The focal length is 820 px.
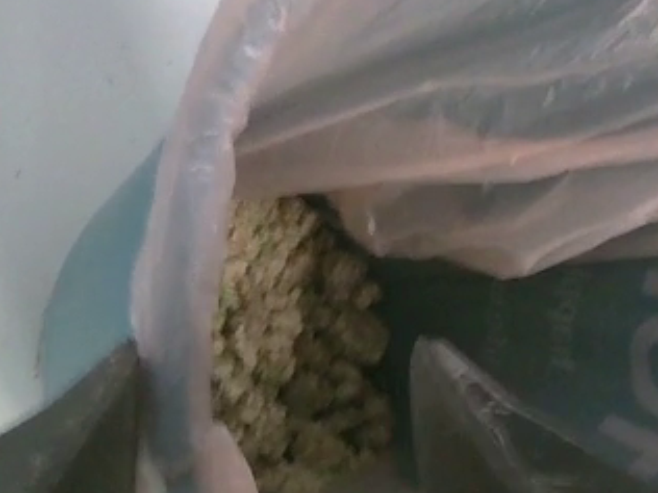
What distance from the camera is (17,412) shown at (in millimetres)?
385

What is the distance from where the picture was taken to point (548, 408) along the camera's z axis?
327mm

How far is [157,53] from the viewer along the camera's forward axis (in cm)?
43.1

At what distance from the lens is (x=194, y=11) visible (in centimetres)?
44.2

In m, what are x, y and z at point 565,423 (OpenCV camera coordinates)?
(0.091, 0.069, 0.320)

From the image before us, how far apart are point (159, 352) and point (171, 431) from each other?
0.043 feet

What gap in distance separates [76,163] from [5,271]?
0.06m

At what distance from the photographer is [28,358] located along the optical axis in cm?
38.9

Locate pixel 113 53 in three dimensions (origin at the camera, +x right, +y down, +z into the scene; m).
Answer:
(-0.113, -0.101, 0.420)

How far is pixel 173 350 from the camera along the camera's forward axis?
13.1 cm

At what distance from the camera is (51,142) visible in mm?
401

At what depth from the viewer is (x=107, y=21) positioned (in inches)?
16.50

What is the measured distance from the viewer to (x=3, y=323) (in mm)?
385

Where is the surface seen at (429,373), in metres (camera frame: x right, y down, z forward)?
(0.016, 0.021, 0.135)
